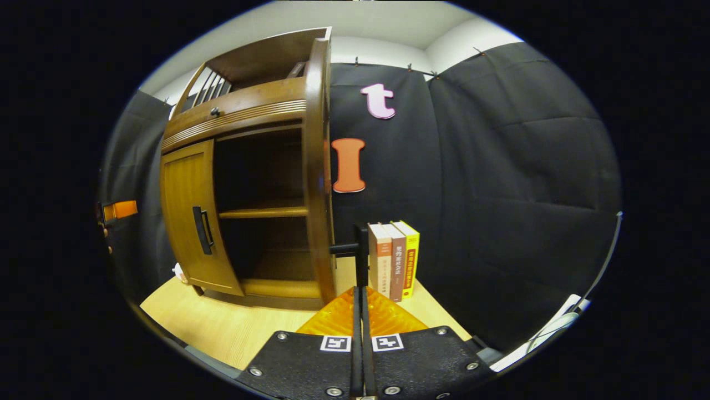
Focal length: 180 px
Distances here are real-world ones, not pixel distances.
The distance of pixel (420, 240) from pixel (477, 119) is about 93.8 centimeters.
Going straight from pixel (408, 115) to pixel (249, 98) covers 96.9 centimeters.
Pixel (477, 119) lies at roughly 72.0 centimeters from the camera.
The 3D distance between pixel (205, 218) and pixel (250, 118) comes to 31.9 centimeters.
